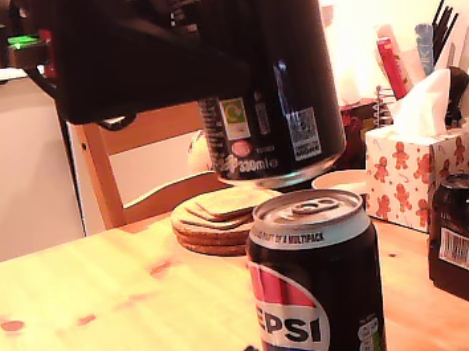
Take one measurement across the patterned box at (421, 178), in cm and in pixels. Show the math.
Real size ≈ 12.6 cm
Edge pixels: (420, 137), (423, 231)
Size in the image = √((423 - 420)² + (231 - 137)²) = 94 px
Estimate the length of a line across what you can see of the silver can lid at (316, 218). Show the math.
Real size ≈ 5.2 cm
Edge pixels: (255, 222), (366, 215)
Size in the image = √((366 - 255)² + (222 - 215)²) = 111 px
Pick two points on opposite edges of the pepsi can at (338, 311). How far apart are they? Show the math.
Real size ≈ 6.0 cm
Edge pixels: (259, 319), (381, 308)
Size in the image = √((381 - 259)² + (319 - 308)²) = 122 px
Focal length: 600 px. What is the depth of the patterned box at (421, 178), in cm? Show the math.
Depth = focal length · real size / size in the image = 600 · 12.6 / 94 = 80.4 cm
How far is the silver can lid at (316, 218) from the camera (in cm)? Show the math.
Depth = focal length · real size / size in the image = 600 · 5.2 / 111 = 28.1 cm
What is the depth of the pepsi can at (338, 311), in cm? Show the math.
Depth = focal length · real size / size in the image = 600 · 6.0 / 122 = 29.5 cm
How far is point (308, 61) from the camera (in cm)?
25.6
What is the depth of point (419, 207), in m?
0.799
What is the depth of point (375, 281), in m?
0.288
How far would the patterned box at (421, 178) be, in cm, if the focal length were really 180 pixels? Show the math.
Depth = focal length · real size / size in the image = 180 · 12.6 / 94 = 24.1 cm
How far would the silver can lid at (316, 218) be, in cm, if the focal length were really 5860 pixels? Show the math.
Depth = focal length · real size / size in the image = 5860 · 5.2 / 111 = 274.5 cm
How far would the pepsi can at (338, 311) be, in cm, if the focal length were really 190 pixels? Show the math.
Depth = focal length · real size / size in the image = 190 · 6.0 / 122 = 9.3 cm
